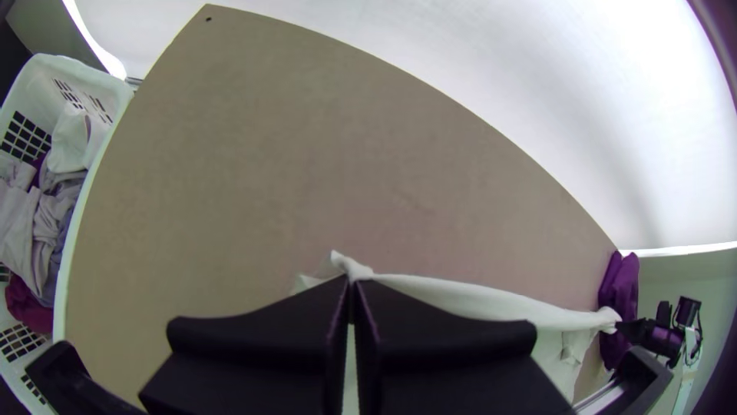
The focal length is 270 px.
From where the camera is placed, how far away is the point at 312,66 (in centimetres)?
23.6

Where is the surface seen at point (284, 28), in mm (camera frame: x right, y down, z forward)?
(-71, -200, 232)

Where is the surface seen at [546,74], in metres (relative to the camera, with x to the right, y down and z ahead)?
(0.323, -0.227, 0.299)

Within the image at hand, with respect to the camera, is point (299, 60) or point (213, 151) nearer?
point (213, 151)

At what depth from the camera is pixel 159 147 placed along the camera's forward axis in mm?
187

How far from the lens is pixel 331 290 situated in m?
0.083

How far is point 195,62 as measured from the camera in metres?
0.202

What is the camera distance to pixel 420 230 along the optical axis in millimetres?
249

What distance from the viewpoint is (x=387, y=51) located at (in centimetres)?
29.0

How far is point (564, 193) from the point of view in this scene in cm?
34.4

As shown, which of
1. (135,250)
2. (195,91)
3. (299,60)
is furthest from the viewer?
(299,60)

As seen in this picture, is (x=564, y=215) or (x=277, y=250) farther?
(x=564, y=215)

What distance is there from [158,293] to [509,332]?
24.0 centimetres

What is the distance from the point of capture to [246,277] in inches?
7.85

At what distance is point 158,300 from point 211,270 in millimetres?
61

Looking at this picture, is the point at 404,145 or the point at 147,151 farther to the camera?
the point at 404,145

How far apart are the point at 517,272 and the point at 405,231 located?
18.0 cm

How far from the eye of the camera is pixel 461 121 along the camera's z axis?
0.928 ft

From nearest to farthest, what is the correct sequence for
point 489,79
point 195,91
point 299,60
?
point 195,91
point 299,60
point 489,79

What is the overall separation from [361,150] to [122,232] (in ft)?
0.772

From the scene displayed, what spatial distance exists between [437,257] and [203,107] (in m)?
0.266

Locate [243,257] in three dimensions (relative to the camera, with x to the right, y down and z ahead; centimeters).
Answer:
(-8.6, 3.6, 20.1)

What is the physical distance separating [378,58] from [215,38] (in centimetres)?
18.3
